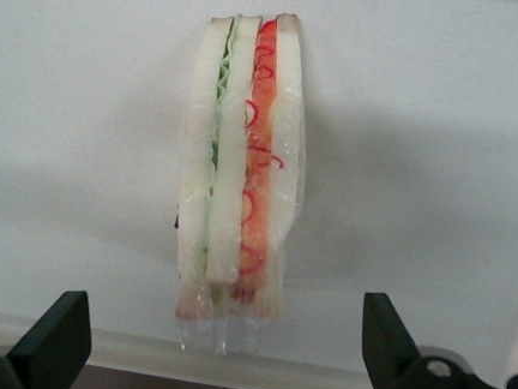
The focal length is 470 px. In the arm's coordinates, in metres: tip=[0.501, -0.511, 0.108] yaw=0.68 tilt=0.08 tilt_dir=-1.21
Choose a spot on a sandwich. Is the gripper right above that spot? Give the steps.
Sandwich: at (242, 168)
Where the gripper would land: (232, 285)
Offset right in the picture ≈ 0.004 m
Offset up in the picture ≈ 0.039 m
Picture right, in the arm's axes = (cos(yaw), sin(yaw)) = (cos(0.68), sin(0.68)) = (0.778, 0.629)
Picture up, in the arm's axes = (-sin(yaw), cos(yaw)) = (-0.629, 0.778)
Move = offset right * picture right + offset up * picture up = 0.004 * (0.778, 0.629) + 0.039 * (-0.629, 0.778) = (-0.021, 0.033) m
Goal = tip + move = (0.501, -0.511) + (-0.021, 0.033) = (0.480, -0.478) m
Length of the move = sqrt((-0.021)^2 + 0.033^2) = 0.039 m
Lined up (within 0.02 m)? 0.039 >= 0.02, so no
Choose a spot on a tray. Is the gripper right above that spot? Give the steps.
Tray: at (32, 36)
Where the gripper would land: (232, 285)
Offset right in the picture ≈ -0.114 m
Offset up in the picture ≈ 0.091 m
Picture right, in the arm's axes = (cos(yaw), sin(yaw)) = (cos(0.68), sin(0.68)) = (0.778, 0.629)
Picture up, in the arm's axes = (-sin(yaw), cos(yaw)) = (-0.629, 0.778)
Move = offset right * picture right + offset up * picture up = -0.114 * (0.778, 0.629) + 0.091 * (-0.629, 0.778) = (-0.146, -0.001) m
Goal = tip + move = (0.501, -0.511) + (-0.146, -0.001) = (0.355, -0.512) m
Length of the move = sqrt((-0.146)^2 + (-0.001)^2) = 0.146 m
Lined up (within 0.02 m)? 0.146 >= 0.02, so no
